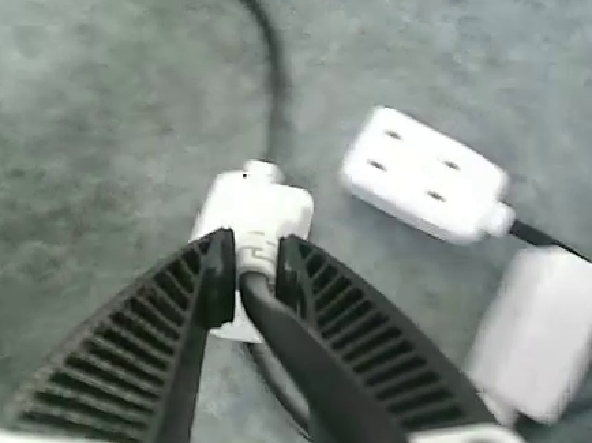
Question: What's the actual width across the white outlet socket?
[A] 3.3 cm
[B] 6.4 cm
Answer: A

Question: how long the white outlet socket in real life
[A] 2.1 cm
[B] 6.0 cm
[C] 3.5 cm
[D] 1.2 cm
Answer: B

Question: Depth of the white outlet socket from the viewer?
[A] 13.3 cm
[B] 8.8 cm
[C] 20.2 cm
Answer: C

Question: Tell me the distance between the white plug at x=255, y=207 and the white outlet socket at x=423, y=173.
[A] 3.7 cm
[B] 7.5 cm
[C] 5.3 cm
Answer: B

